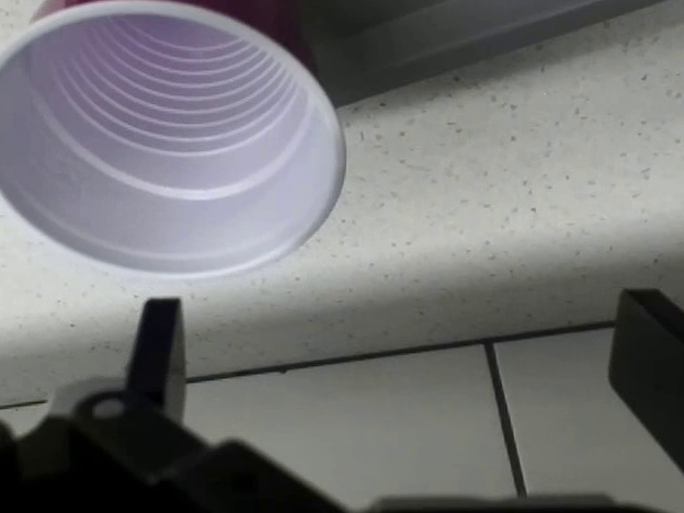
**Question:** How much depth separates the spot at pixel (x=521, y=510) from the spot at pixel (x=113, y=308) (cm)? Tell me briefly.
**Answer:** By about 33.9 centimeters.

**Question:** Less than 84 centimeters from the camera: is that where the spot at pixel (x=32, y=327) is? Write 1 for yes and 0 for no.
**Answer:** 1

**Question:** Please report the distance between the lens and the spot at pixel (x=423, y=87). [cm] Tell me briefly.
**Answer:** The depth is 33.6 centimeters.

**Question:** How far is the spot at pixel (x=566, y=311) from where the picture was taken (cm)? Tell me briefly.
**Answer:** It's about 46.0 centimeters away.

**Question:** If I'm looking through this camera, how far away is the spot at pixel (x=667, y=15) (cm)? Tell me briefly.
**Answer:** Depth: 32.0 centimeters.

